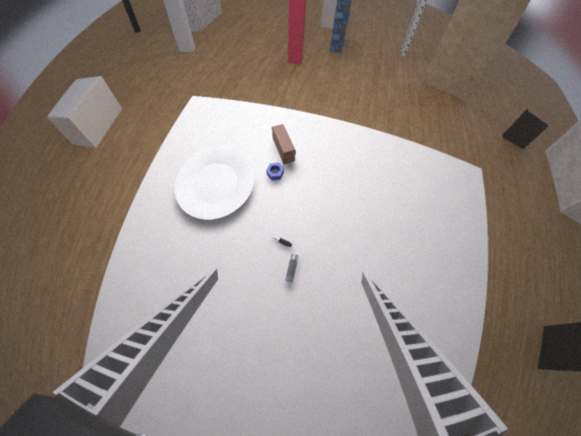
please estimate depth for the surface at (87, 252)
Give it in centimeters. Looks like 116.1 cm.
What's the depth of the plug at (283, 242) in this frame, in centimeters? Maybe 45.5 cm.
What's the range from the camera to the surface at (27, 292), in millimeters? Looks like 1026 mm.
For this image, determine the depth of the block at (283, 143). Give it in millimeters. Close to 492 mm.
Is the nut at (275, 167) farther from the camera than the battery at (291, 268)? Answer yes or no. yes
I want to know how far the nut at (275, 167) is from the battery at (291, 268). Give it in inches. I get 8.3 in.
